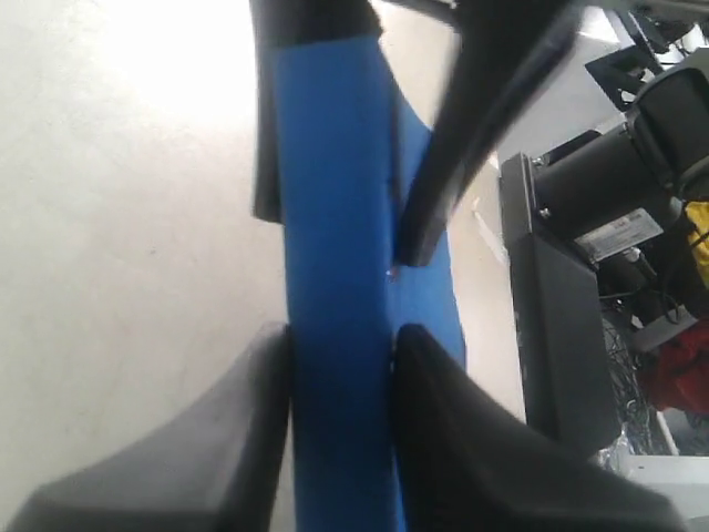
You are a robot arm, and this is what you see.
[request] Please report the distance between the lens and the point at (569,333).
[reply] 16.7 in.
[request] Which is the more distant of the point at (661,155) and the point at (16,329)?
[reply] The point at (661,155).
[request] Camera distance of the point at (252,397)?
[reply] 3.3 in.
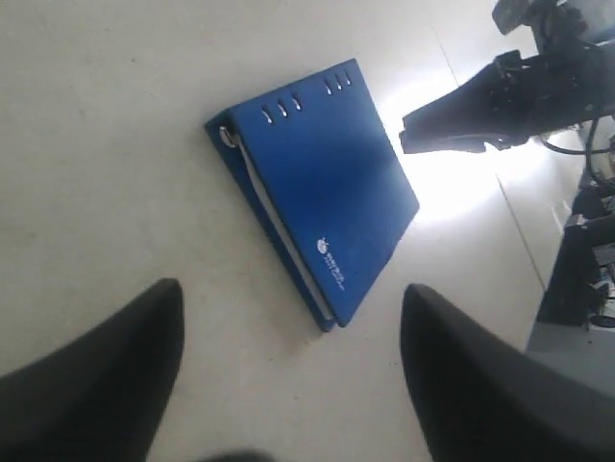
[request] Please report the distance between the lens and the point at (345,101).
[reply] 14.6 in.
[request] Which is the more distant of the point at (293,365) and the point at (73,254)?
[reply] The point at (293,365).
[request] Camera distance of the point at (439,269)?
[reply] 17.8 in.
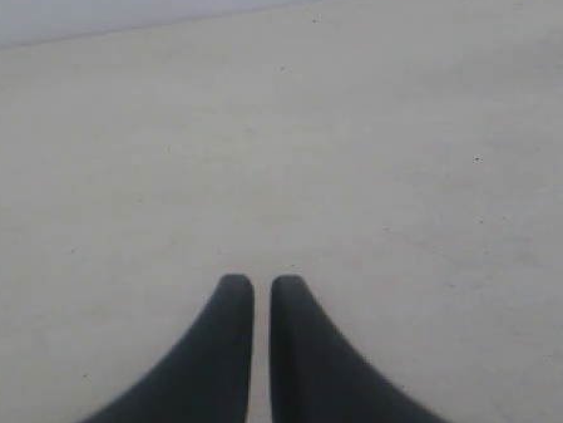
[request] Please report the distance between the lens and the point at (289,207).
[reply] 14.0 in.
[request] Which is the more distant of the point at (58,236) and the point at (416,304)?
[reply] The point at (58,236).
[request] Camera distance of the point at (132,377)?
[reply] 11.4 in.
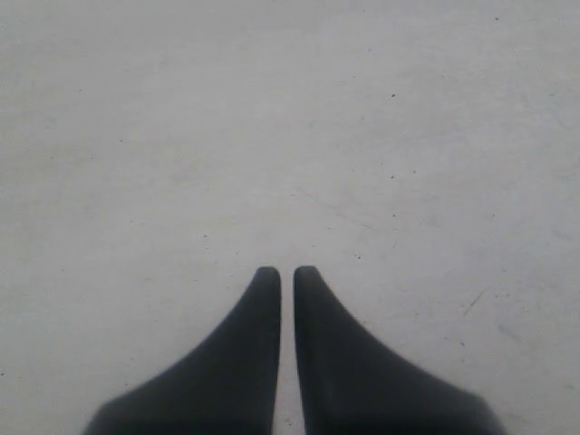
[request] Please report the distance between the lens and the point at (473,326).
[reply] 9.0 in.
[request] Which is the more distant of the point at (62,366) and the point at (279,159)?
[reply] The point at (279,159).
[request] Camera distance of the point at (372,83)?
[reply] 12.5 in.
